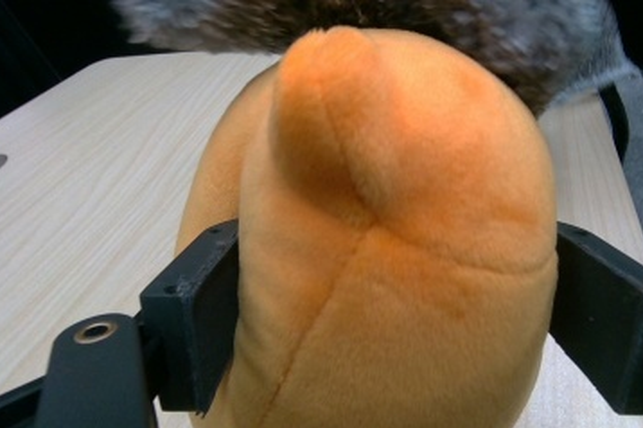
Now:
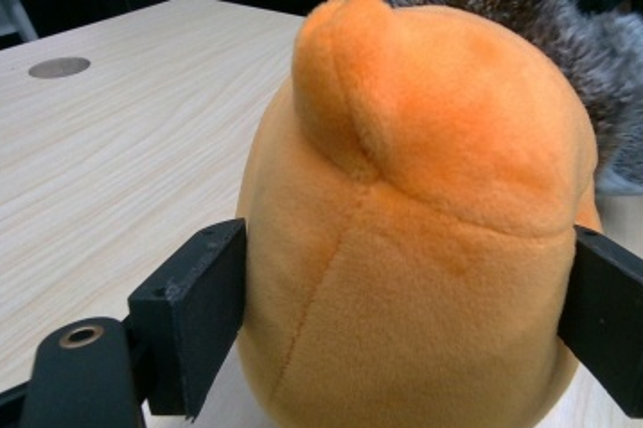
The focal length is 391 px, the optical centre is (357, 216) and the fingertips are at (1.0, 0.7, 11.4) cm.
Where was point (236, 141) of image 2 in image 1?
[158, 198]
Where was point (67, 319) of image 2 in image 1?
out of view
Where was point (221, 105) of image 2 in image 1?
[141, 164]
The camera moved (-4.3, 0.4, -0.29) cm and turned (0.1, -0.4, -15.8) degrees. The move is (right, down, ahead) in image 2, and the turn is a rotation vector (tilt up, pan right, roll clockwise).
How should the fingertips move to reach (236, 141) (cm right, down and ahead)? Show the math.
In image 1: (158, 198)
Lens distortion: small
Corrected for the turn = (158, 198) rotated by (-0.1, 0.4, 15.8) degrees = (174, 146)
Disparity in x = 174 - 236 = -62 px
Pixels from centre = 174 - 357 = -183 px
Depth = (focal length * move right - pixels from centre * move ahead) / disparity = (391 * (-4.3) - (-183) * (-0.29)) / (-62) = (-1681.3 - 53.07) / (-62) = -1734.37 / (-62) = 28.0 cm
Right of the camera = (x - centre x) * depth / focal length = (236 - 357) * 28.0 / 391 = -8.7 cm
Down from the camera = (y - centre y) * depth / focal length = (141 - 216) * 28.0 / 391 = -5.4 cm
From the fingertips = (right, down, depth) - fingertips = (-8.7, -5.4, 28.0) - (1.0, 0.7, 11.4) = (-9.7, -6.1, 16.6) cm
Would closing now pinch that exact spot? no
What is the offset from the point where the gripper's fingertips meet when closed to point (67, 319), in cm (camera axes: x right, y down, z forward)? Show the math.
In image 1: out of view, so can't triangulate
Depth by eye: about 17.2 cm
Right of the camera: about -12.9 cm
Down from the camera: about 4.6 cm
From the fingertips = (right, down, depth) - fingertips = (-12.9, 4.6, 17.2) - (1.0, 0.7, 11.4) = (-13.9, 3.9, 5.8) cm
Would closing now pinch that exact spot? no
